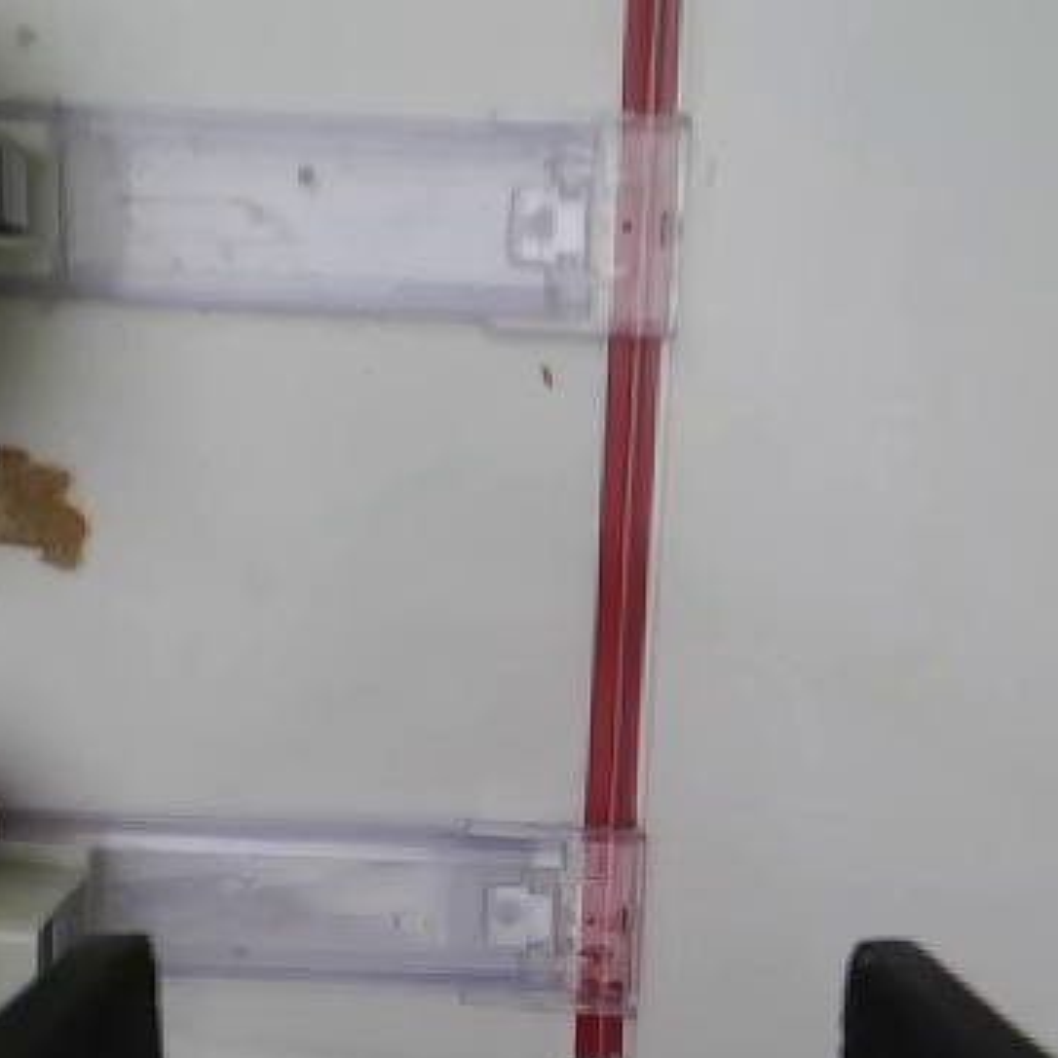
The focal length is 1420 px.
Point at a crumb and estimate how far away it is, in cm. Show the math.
Location: (13, 504)
Edge pixels: (16, 544), (33, 461)
Apparent size = sqrt((33 - 16)^2 + (544 - 461)^2) = 85 px
Physical size ≈ 1.7 cm
Distance from the camera = focal length * physical size / apparent size = 1420 * 1.7 / 85 = 28.4 cm
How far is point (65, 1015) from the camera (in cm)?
10.1
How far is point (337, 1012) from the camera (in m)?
0.298
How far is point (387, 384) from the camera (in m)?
0.275
